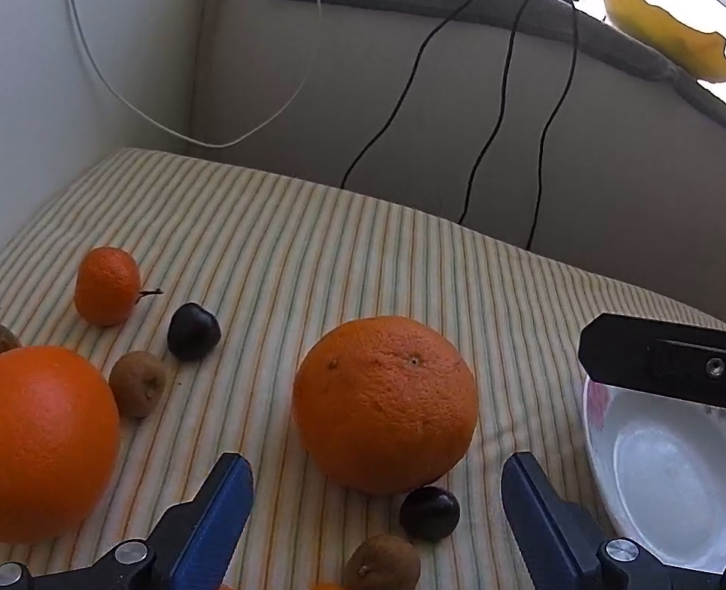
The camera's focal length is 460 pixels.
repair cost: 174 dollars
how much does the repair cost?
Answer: 174 dollars
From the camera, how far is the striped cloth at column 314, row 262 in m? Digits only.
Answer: 0.271
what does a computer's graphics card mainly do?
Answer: renders images for the display
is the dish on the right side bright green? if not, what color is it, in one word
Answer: white
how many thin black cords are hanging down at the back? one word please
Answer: three
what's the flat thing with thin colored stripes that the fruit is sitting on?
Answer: a striped cloth
